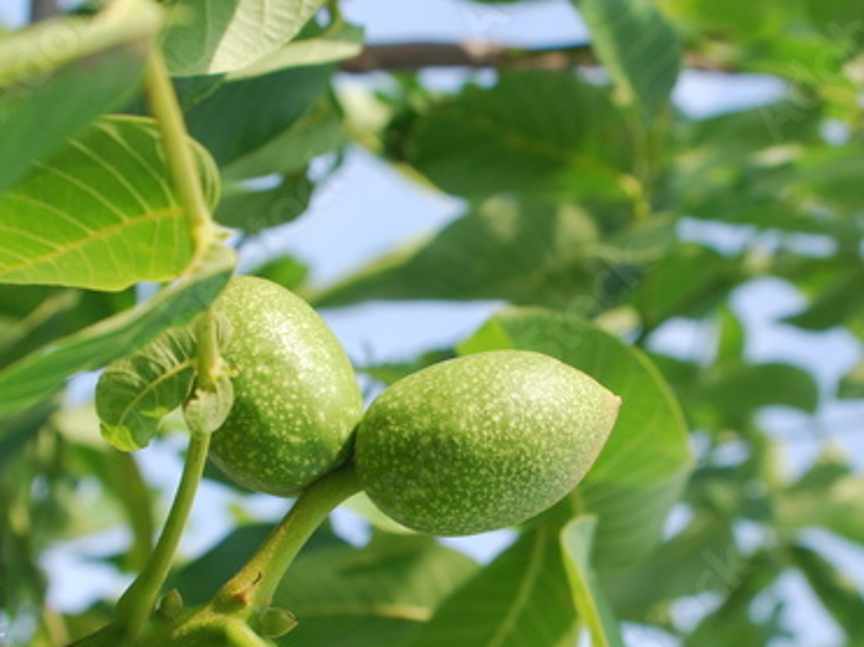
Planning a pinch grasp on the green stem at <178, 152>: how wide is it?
0.4 centimeters

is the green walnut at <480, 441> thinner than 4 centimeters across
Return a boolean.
true

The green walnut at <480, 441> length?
4.3 centimeters

